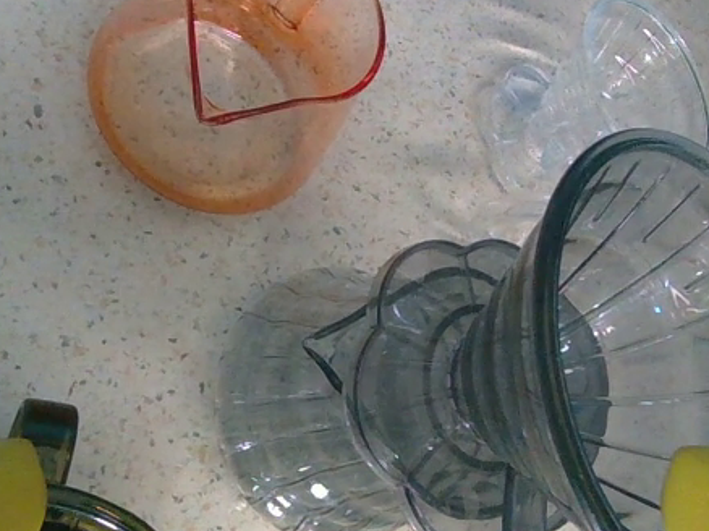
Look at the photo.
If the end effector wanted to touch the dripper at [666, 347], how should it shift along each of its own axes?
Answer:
Right by 3.6 inches; down by 1.4 inches; forward by 3.3 inches.
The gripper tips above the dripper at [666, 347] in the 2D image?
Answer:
No.
